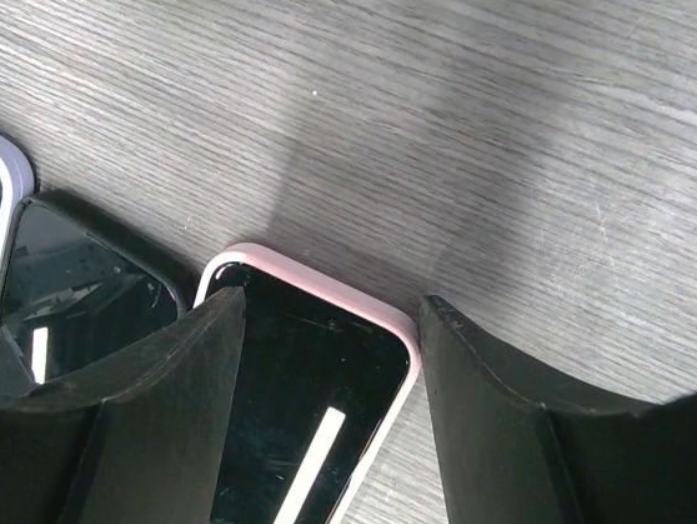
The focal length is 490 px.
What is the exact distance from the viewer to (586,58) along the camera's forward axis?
0.399ft

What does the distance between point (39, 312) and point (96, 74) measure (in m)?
0.091

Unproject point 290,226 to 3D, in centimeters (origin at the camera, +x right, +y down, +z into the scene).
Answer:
(-1.9, -1.1, 15.6)

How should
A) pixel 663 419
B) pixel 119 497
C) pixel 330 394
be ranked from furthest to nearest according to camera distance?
pixel 330 394, pixel 119 497, pixel 663 419

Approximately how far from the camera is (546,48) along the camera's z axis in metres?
0.123

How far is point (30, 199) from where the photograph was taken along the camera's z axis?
16.5 cm

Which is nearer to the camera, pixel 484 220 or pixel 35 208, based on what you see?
pixel 484 220

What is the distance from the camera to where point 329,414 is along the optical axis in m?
0.167

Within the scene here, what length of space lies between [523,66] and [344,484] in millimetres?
147

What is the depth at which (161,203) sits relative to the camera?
0.542ft

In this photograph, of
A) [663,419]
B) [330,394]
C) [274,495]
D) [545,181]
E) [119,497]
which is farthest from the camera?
[274,495]

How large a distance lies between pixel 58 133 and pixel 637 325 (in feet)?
0.643

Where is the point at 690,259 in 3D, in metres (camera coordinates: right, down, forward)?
(0.092, -0.001, 0.132)

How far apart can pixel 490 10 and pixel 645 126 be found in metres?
0.049

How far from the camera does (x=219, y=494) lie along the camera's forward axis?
19.3cm

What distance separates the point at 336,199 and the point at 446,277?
0.134ft

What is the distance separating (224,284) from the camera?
0.523ft

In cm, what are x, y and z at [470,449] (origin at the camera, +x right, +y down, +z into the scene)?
(2.3, 3.5, 9.3)

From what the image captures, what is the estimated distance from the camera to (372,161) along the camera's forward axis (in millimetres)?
143

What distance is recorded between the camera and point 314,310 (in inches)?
6.10

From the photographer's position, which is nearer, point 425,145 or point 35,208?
point 425,145

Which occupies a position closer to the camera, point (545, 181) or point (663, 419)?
point (663, 419)

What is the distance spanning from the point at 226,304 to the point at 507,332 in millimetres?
84
